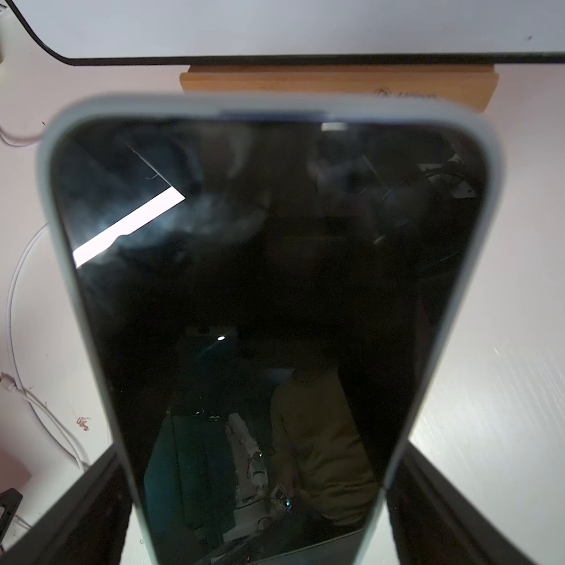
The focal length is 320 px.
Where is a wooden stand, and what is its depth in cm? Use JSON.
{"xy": [460, 83], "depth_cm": 17.2}
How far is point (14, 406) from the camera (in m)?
0.346
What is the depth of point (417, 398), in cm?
8.1
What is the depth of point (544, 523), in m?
0.210
